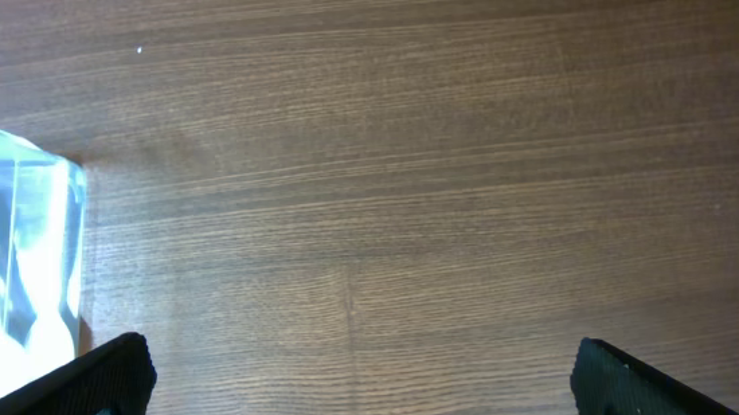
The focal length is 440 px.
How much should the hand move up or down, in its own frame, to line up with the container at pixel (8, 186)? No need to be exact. 5 cm down
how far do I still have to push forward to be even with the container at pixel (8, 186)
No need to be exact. 21 cm
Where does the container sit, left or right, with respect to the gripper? Left
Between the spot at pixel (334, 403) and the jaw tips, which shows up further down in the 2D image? The spot at pixel (334, 403)
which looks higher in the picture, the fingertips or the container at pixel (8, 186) The container at pixel (8, 186)
